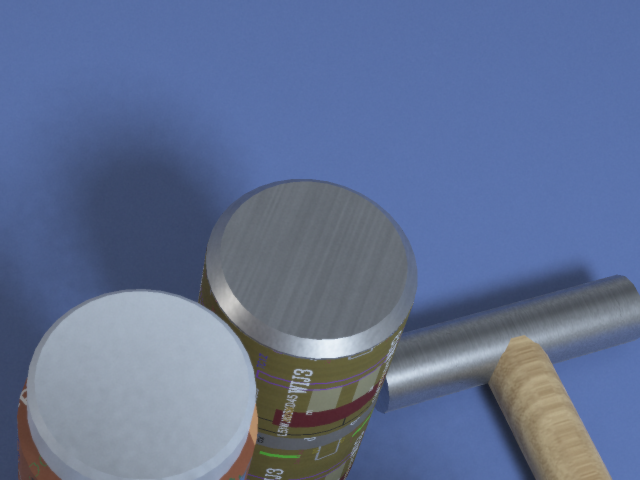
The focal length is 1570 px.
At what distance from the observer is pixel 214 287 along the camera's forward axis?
1.552ft

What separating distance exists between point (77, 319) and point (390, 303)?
4.03 inches

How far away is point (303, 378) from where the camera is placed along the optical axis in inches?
18.72

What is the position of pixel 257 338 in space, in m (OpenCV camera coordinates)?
(-0.019, 0.029, 0.466)

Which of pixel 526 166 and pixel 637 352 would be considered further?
pixel 526 166

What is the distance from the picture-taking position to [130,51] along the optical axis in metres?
0.675

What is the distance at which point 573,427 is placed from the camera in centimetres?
57.4

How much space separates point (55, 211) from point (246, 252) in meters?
0.167

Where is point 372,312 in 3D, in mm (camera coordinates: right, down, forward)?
(16, 22, 473)

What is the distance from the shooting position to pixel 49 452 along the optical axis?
403 mm

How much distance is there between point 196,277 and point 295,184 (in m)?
0.131

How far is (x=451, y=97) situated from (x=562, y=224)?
3.04 inches

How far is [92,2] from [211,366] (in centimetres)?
31.0

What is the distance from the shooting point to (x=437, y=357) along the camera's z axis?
58.1 centimetres

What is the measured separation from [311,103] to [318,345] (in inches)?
8.95

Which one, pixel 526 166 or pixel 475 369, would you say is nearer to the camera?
pixel 475 369

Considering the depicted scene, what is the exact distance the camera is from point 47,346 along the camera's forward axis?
415 millimetres

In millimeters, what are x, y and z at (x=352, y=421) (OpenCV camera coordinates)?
(11, 59, 514)

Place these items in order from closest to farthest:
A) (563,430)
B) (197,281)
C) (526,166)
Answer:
(563,430)
(197,281)
(526,166)

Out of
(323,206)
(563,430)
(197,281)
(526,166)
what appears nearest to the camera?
(323,206)

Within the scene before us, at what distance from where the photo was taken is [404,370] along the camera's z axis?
1.891 ft

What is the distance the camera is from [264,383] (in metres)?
0.482

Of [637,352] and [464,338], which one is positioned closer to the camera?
[464,338]
